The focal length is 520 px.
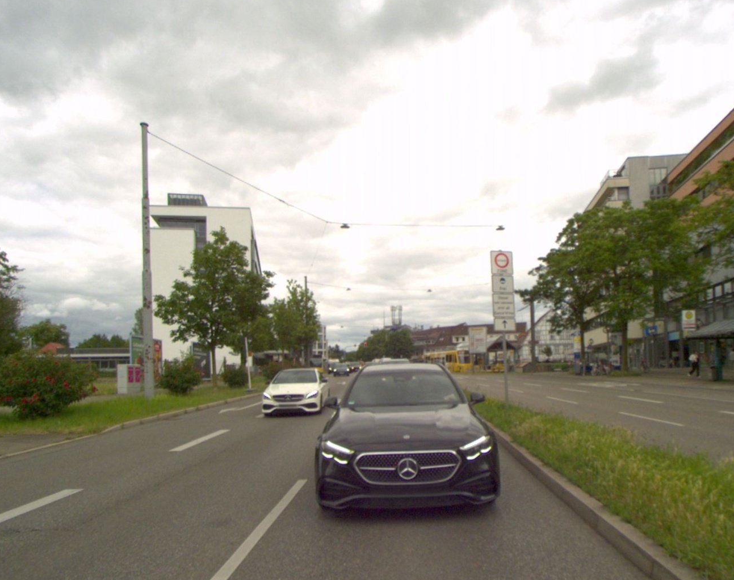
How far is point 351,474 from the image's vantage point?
15.3ft

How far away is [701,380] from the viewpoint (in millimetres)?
26937

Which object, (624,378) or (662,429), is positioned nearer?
(662,429)

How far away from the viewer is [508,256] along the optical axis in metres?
12.8

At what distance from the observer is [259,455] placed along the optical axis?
9.35 meters

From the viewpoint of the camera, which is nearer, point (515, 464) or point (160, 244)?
point (515, 464)

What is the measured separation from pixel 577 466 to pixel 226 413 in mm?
14160

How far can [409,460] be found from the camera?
4786mm

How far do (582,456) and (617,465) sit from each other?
3.82 feet

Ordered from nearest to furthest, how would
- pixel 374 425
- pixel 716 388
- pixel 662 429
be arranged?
pixel 374 425 → pixel 662 429 → pixel 716 388

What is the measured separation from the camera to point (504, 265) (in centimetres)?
1273

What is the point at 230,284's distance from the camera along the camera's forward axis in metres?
27.9

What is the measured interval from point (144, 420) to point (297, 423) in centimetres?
450

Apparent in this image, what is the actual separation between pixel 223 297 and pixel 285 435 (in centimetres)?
1607

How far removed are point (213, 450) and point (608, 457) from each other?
301 inches

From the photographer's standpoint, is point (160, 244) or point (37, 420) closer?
point (37, 420)

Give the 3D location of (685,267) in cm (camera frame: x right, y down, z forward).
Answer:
(2125, -148, 3339)

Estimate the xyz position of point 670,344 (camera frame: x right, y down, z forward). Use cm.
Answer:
(2948, 526, 4768)

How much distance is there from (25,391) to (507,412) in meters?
12.2

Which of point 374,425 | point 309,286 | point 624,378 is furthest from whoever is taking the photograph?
point 309,286

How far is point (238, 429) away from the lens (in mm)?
13562

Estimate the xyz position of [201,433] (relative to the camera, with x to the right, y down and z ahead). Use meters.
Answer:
(-4.06, 3.62, 12.84)

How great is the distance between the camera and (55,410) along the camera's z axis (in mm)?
14175
